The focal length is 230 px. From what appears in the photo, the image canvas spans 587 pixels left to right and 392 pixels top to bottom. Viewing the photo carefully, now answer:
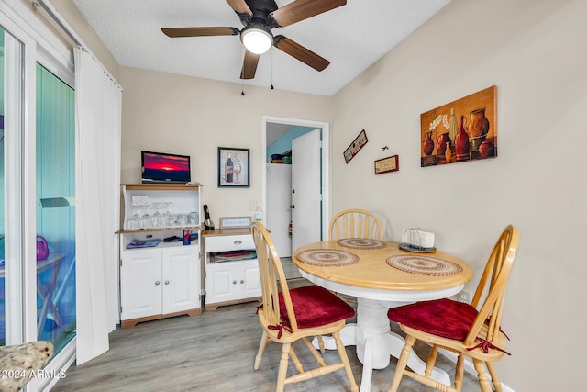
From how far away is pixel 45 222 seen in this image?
1.43m

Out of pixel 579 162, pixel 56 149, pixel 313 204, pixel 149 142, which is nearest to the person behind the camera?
pixel 579 162

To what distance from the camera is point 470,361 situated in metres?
1.55

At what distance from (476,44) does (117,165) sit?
2.96 metres

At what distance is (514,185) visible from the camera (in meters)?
1.32

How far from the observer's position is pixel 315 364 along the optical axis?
5.26 ft

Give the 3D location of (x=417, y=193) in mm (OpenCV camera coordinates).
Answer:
(1024, -23, 1929)

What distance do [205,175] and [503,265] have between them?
2.61 meters

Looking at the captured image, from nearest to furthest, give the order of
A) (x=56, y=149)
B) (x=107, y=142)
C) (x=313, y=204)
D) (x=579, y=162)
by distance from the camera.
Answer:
(x=579, y=162) < (x=56, y=149) < (x=107, y=142) < (x=313, y=204)

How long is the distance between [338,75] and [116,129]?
92.8 inches

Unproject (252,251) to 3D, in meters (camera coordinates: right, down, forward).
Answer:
(-0.45, 0.61, 2.59)

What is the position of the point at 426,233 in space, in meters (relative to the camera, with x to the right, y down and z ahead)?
(0.91, 0.26, 1.61)

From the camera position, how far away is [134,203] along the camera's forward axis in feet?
7.63

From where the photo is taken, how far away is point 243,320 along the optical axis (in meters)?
2.17

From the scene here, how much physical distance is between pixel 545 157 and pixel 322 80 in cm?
221

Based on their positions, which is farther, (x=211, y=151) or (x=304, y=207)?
(x=304, y=207)

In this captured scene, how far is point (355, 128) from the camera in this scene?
2746mm

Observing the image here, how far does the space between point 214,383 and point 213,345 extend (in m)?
0.39

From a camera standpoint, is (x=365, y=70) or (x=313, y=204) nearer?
(x=365, y=70)

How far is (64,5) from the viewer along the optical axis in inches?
60.2

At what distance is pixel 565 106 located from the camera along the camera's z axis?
1.12 meters

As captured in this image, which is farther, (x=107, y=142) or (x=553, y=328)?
(x=107, y=142)

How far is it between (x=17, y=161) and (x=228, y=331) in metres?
1.78
